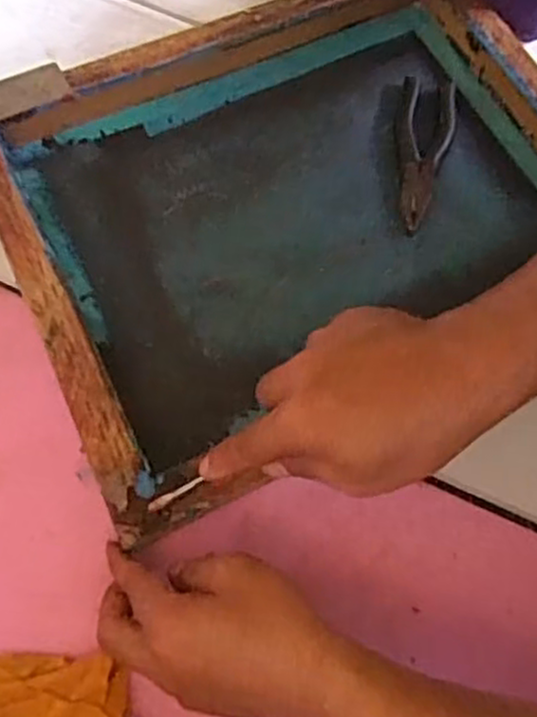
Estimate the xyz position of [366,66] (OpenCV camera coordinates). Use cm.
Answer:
(8.3, -24.8, 60.4)

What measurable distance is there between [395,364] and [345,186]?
10.24 inches

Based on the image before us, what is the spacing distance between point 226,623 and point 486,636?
181mm

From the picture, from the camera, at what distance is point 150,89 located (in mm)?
572

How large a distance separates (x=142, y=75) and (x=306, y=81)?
0.14 meters

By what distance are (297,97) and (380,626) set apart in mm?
406

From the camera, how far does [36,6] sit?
607 millimetres

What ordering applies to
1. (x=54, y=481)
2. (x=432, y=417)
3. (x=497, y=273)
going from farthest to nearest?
(x=497, y=273) → (x=54, y=481) → (x=432, y=417)

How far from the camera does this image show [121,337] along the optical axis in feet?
1.75

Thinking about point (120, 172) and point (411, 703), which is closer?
point (411, 703)

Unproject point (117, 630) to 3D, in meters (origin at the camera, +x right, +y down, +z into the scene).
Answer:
(-0.088, 0.154, 0.440)

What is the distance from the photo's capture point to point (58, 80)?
548 mm

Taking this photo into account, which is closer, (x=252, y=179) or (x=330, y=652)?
(x=330, y=652)

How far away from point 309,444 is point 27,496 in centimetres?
22.0

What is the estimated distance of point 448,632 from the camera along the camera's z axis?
1.602 feet

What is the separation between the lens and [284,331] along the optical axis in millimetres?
550

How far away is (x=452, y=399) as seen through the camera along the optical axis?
366 millimetres

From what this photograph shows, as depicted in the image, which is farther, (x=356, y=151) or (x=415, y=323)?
(x=356, y=151)

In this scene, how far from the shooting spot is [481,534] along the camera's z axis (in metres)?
0.50

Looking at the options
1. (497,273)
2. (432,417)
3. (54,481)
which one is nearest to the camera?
(432,417)

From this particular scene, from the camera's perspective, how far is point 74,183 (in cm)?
56.2

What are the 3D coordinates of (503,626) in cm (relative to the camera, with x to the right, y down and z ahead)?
(14.5, 16.3, 48.7)

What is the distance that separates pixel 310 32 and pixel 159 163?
0.573ft
